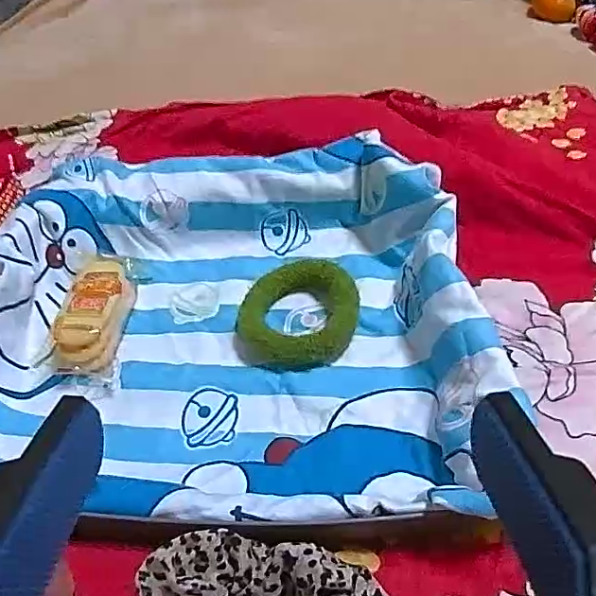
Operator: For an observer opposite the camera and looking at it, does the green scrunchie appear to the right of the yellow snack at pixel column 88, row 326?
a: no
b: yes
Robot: a
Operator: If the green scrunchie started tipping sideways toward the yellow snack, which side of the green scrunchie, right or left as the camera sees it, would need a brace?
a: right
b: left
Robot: b
